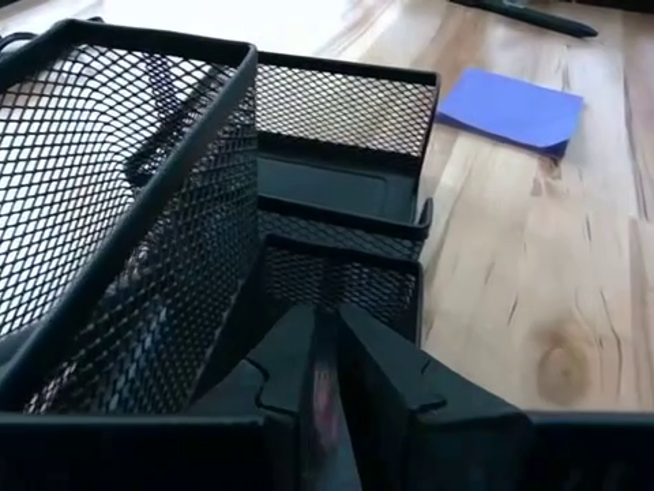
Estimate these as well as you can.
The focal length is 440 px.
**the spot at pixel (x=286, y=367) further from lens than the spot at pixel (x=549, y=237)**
no

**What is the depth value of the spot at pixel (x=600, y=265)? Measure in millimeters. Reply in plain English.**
The depth is 201 millimeters.

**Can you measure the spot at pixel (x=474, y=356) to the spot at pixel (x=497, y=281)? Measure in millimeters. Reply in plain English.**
Roughly 40 millimeters.

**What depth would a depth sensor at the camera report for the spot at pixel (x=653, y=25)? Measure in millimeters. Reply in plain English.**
Somewhere near 399 millimeters.

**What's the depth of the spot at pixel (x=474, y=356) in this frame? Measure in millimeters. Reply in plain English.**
Looks like 165 millimeters.

